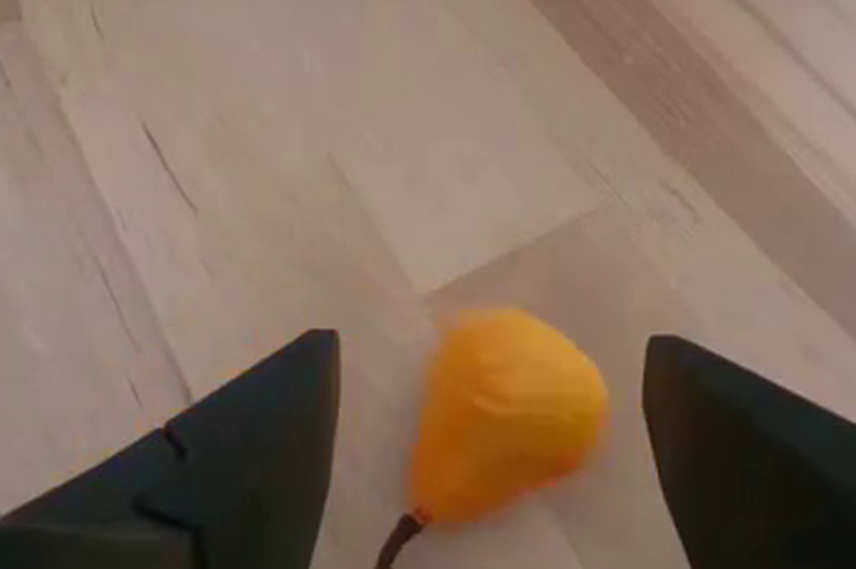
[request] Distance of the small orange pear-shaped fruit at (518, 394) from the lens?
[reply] 11.9 cm
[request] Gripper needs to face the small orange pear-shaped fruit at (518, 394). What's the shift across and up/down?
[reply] 0.2 cm right / 1.0 cm down
